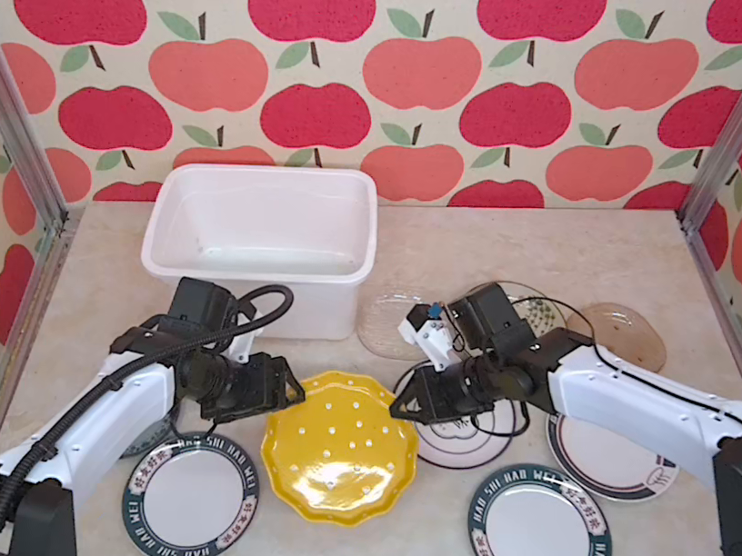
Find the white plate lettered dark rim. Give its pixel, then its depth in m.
(538, 531), 0.860 m
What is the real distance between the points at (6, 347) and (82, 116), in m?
0.405
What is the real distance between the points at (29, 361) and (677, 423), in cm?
90.8
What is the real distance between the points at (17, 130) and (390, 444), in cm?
79.6
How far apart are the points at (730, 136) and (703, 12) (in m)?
0.230
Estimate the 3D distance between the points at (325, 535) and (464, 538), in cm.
17.9
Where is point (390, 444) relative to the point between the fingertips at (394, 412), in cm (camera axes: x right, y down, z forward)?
-0.7, 3.7, -2.4
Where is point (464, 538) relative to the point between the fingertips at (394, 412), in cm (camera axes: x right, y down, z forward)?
8.9, 15.9, -1.4
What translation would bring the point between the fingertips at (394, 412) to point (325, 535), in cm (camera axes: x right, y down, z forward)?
-8.9, 16.2, 0.3
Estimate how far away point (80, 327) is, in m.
1.082
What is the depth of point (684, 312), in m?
1.090
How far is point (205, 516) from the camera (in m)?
0.872
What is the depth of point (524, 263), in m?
1.160
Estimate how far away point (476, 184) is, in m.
1.231
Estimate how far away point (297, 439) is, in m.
0.842
